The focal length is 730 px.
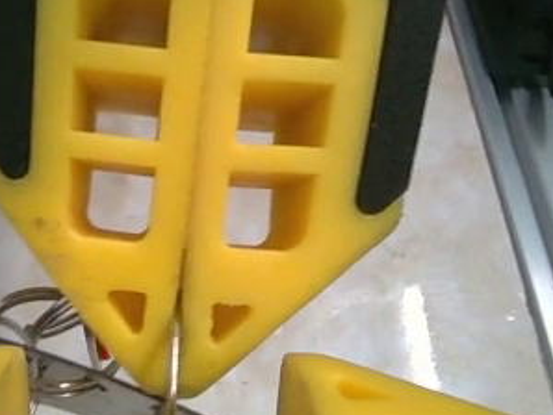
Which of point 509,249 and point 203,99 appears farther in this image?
point 509,249

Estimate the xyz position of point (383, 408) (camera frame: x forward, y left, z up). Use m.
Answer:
(0.080, -0.010, -0.020)

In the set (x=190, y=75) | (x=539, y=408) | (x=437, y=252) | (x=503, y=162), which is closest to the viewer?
(x=190, y=75)

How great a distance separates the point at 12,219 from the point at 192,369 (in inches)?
1.17

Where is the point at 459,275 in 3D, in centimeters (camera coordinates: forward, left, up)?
(31.3, -7.1, -2.6)

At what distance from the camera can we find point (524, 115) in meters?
0.364

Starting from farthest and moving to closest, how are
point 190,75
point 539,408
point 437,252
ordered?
point 437,252, point 539,408, point 190,75

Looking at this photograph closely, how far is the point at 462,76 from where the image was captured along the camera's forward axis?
0.372 m

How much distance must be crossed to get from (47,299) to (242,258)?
0.669 feet

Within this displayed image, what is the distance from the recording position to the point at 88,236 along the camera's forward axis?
0.089 metres

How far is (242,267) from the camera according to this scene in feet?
0.301

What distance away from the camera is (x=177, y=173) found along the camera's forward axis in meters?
0.087

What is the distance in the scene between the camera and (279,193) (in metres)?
0.097

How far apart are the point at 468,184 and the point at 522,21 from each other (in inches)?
4.03

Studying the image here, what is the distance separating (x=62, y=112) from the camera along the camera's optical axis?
0.083 metres

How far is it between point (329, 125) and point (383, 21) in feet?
0.043

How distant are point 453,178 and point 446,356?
0.082m

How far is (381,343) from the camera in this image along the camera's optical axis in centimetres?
29.3

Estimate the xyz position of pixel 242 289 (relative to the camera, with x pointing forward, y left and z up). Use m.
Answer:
(0.093, 0.004, -0.010)

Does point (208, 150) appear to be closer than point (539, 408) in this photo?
Yes

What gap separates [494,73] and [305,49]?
0.977 ft

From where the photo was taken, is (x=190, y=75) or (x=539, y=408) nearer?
(x=190, y=75)

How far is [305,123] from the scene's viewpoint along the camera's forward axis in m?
0.092
